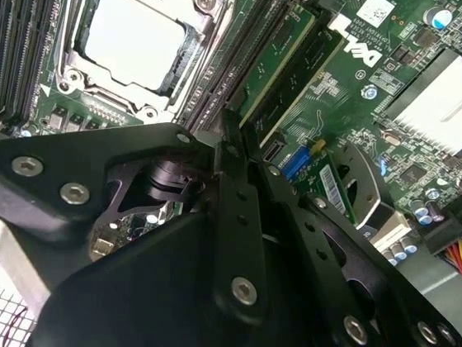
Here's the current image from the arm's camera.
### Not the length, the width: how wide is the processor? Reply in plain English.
Something like 0.044 metres.

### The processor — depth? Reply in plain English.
The camera is 0.162 metres from the processor.

